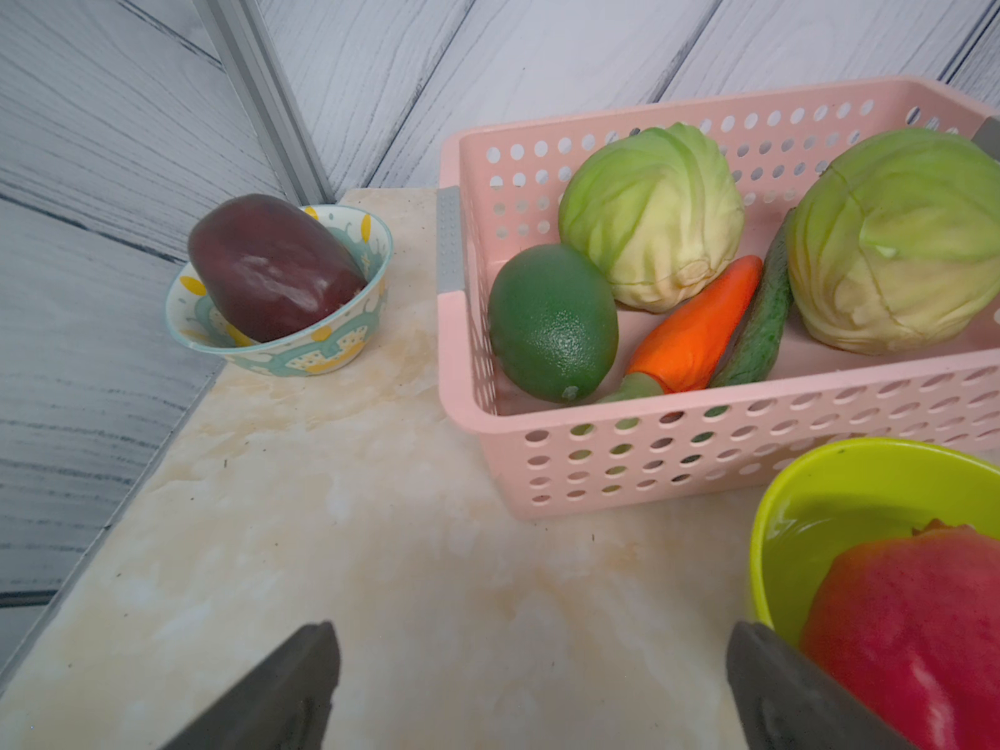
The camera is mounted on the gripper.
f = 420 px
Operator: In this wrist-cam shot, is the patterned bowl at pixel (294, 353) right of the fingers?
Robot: no
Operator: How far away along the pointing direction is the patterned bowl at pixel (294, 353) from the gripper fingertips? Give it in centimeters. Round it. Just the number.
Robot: 12
